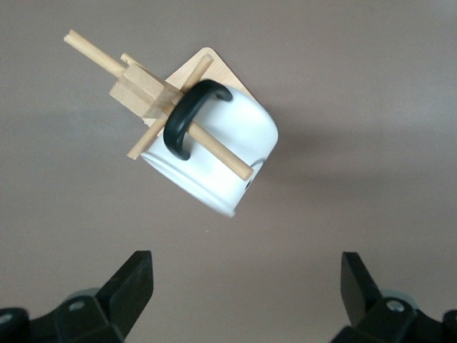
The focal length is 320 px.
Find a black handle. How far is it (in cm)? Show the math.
Position in the image: (179, 121)
Edge pixels: (169, 150), (217, 83)
Apparent size = √((217 - 169)² + (150 - 83)²) = 82 px
Real size ≈ 5.9 cm
Distance = focal length · real size / apparent size = 320 · 5.9 / 82 = 23.0 cm
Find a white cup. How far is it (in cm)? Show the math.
Position in the image: (238, 123)
Edge pixels: (184, 189), (249, 97)
Apparent size = √((249 - 184)² + (189 - 97)²) = 113 px
Real size ≈ 9.0 cm
Distance = focal length · real size / apparent size = 320 · 9.0 / 113 = 25.5 cm
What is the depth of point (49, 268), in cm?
53.4
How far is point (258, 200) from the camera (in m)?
0.551
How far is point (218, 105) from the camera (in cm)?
25.7
